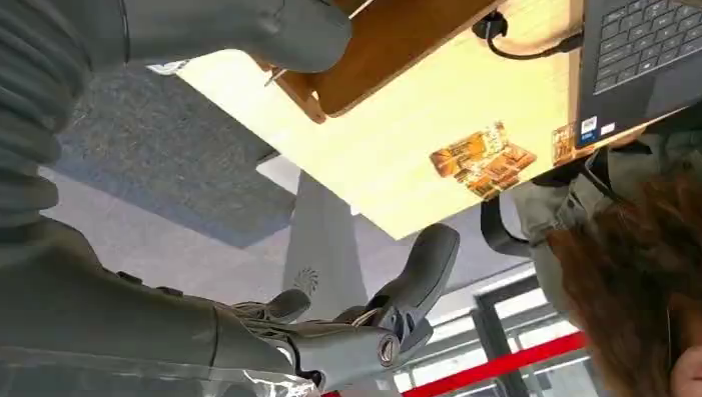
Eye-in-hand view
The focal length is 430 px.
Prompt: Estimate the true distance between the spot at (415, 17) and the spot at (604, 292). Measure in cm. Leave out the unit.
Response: 62.3

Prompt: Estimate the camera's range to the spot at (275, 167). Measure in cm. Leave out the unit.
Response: 162.0

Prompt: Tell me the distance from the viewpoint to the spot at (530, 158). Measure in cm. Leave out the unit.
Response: 55.2

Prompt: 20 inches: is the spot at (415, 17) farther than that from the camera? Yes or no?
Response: no

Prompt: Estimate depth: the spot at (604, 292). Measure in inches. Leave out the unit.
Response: 25.7

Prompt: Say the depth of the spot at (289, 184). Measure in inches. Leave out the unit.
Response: 68.0

